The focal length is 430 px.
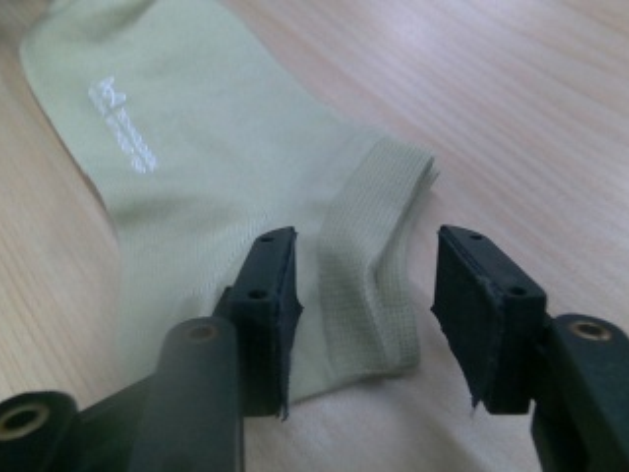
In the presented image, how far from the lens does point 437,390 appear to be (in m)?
0.11

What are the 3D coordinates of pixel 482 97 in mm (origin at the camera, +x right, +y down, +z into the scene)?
(64, -53, 160)

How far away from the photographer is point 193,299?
0.326ft

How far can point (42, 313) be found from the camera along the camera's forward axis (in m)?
0.12

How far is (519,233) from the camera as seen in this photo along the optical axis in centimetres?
13.0

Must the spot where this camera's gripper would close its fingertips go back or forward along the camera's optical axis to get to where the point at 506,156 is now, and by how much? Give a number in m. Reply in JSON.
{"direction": "forward", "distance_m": 0.034}

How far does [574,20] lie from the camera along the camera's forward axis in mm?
184

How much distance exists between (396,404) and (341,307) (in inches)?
1.20

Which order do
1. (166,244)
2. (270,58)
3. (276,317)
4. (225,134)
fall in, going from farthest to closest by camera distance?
1. (270,58)
2. (225,134)
3. (166,244)
4. (276,317)

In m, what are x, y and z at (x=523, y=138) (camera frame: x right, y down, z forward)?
(0.075, -0.035, 0.150)

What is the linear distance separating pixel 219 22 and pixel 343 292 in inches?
5.41

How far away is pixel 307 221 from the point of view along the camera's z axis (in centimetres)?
11.9

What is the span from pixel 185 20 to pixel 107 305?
12.3cm

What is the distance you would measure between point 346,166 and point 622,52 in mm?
136

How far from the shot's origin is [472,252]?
0.266ft

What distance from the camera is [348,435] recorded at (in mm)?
102

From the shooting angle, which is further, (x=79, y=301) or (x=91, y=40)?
(x=91, y=40)

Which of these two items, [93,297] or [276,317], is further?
[93,297]

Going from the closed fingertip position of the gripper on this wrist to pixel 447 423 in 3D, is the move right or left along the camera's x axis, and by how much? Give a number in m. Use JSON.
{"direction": "right", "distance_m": 0.020}

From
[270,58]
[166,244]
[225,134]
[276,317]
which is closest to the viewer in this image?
[276,317]

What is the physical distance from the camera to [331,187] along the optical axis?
129 mm

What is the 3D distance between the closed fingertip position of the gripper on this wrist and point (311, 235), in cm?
1.5

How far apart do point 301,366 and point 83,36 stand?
0.16m

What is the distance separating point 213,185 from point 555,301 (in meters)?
0.10

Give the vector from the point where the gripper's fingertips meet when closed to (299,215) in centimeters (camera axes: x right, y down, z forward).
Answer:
(-1.7, -1.2, 0.9)

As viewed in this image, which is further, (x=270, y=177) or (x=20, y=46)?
(x=20, y=46)

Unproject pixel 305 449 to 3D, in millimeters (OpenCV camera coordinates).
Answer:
(-2, 50, 100)
